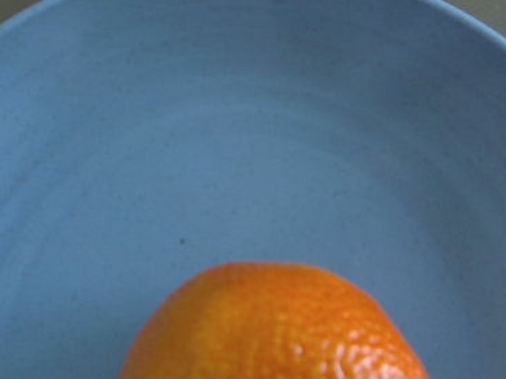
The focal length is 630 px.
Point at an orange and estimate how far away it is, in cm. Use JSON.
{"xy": [260, 350], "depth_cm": 11.5}
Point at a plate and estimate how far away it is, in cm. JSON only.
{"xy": [188, 114], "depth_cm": 19.3}
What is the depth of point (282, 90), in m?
0.191
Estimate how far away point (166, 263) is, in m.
0.188
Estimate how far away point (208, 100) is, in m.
0.192
